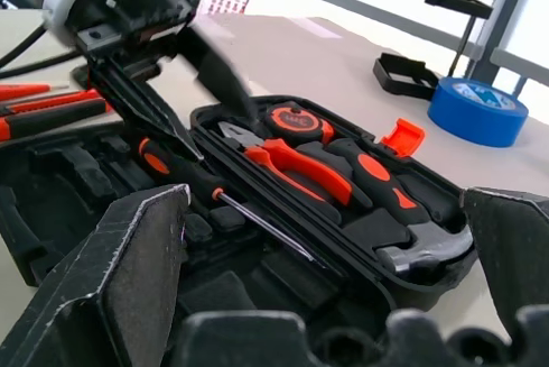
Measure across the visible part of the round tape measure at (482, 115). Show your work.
True size ≈ 11.5 cm
Edges: (434, 94), (520, 131)
Size in the image = √((520 − 434)² + (131 − 94)²) = 94 px
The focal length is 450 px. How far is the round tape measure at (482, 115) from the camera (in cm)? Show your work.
Depth = focal length × true size / size in the image = 450 × 11.5 / 94 = 55.1 cm
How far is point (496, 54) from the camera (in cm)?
89.2
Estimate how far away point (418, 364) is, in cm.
4.6
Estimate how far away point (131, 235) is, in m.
0.069
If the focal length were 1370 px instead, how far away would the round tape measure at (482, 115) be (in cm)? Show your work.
Depth = focal length × true size / size in the image = 1370 × 11.5 / 94 = 167.6 cm
